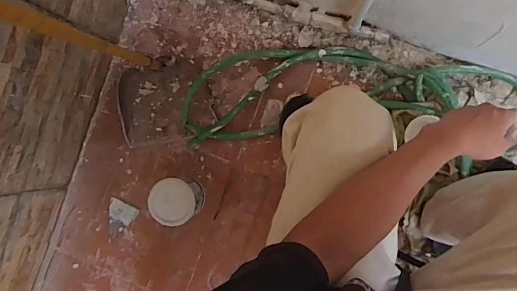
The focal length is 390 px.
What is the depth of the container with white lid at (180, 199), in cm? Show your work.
Edges: (147, 202), (205, 202)
True size ≈ 14.4 cm
Size in the image = 205 − 147 = 58 px
Depth = focal length × true size / size in the image = 390 × 14.4 / 58 = 96.8 cm
